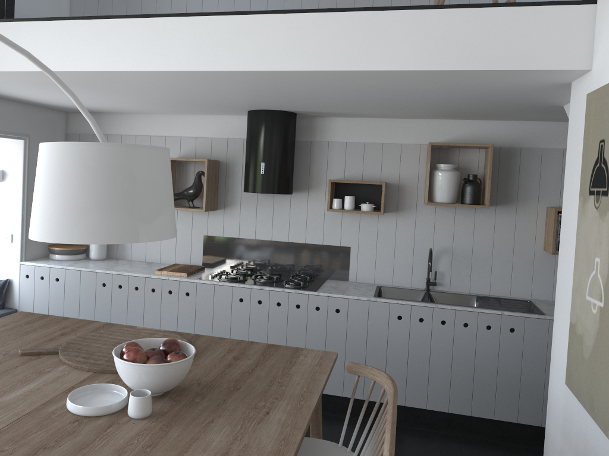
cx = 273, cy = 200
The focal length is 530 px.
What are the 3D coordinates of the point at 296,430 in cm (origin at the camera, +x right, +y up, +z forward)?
(8, -79, 179)

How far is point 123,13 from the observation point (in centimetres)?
296

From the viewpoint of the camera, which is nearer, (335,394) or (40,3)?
(40,3)

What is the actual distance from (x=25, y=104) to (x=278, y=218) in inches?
95.7

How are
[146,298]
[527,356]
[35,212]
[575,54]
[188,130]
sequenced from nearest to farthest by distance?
1. [35,212]
2. [575,54]
3. [527,356]
4. [146,298]
5. [188,130]

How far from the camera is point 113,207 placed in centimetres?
149

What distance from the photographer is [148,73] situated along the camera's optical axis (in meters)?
2.93

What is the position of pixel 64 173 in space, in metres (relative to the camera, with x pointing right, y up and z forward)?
(-0.60, 0.07, 1.49)

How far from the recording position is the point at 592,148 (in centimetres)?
206

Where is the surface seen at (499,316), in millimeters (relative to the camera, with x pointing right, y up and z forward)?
(1582, -815, 3678)

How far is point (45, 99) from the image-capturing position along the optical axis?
4.27 m

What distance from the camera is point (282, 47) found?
2656 millimetres

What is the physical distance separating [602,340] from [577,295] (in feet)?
1.06

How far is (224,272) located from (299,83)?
2.14m

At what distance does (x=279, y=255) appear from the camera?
465 centimetres

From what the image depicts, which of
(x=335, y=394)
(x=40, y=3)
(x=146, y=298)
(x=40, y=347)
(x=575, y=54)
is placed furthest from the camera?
(x=146, y=298)

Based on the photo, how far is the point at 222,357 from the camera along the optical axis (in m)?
2.48

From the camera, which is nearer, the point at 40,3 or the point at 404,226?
the point at 40,3

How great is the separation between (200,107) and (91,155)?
2.86 meters

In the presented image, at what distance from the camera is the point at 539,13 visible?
92.8 inches

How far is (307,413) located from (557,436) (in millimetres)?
1370

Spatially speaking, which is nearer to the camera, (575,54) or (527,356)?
(575,54)

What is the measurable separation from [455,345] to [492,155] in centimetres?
142
